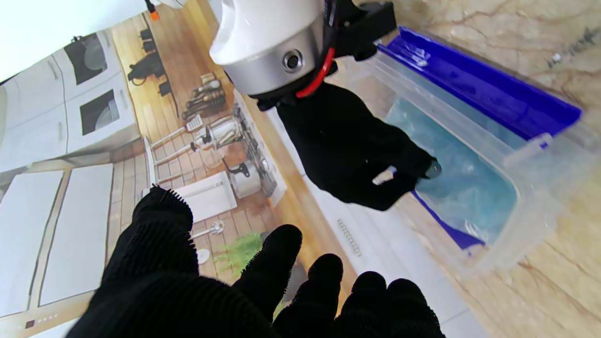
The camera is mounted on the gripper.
[request] What's the z-distance of the spot at pixel (157, 183) from the camera (millimetres)? No need to be exact. Leave out the unit.
[reply] 612
[request] What's the z-distance of the crate located at (533, 198) from the camera (millimetres)? No need to be exact. Leave out the unit.
[reply] 134
[request] What's the z-distance of the spot at pixel (193, 208) from the camera (millimetres)? No need to be exact. Leave out the unit.
[reply] 555
